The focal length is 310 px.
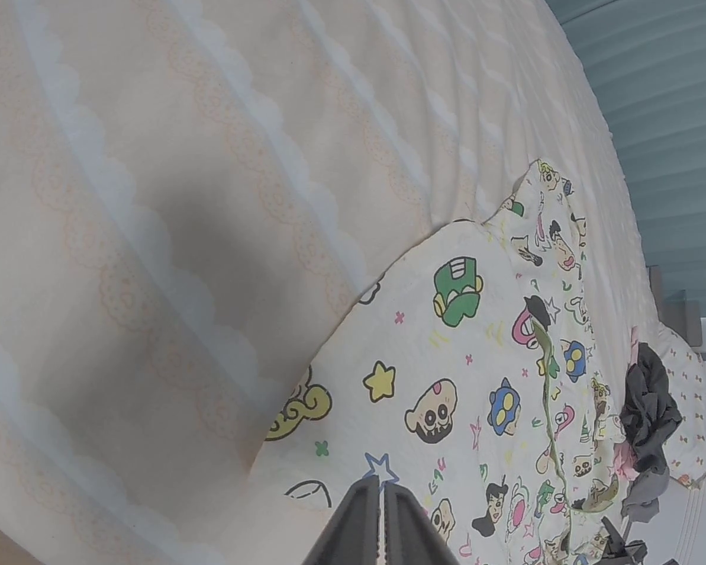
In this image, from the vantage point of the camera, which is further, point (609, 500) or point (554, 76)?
point (554, 76)

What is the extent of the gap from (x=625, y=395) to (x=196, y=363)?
2.868 feet

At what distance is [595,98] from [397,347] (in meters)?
1.179

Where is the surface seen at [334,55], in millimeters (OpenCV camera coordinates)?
(-14, -146, 176)

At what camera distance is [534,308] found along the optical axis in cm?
25.5

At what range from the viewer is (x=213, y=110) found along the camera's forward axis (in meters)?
0.131

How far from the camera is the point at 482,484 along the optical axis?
19.1 cm

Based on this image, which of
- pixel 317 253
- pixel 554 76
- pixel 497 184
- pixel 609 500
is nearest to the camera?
pixel 317 253

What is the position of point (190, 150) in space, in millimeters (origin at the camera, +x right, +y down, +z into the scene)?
(-71, -59, 123)

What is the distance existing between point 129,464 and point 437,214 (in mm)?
216

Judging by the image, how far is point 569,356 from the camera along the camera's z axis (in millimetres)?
294

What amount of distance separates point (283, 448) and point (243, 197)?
4.39 inches

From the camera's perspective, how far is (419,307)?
17.8 centimetres

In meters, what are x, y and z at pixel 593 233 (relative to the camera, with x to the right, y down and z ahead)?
(0.413, -0.099, 0.440)

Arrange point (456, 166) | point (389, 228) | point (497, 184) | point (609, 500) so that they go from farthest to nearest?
point (609, 500) → point (497, 184) → point (456, 166) → point (389, 228)

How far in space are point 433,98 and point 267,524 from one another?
301mm

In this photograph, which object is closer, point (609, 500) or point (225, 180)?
point (225, 180)

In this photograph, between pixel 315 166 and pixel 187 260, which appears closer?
pixel 187 260

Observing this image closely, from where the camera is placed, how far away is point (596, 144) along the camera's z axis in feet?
1.999

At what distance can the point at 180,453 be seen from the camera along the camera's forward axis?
10.3 cm

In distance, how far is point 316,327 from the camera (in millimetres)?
144

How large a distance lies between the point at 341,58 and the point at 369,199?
100 mm

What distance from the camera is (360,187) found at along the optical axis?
0.170 meters
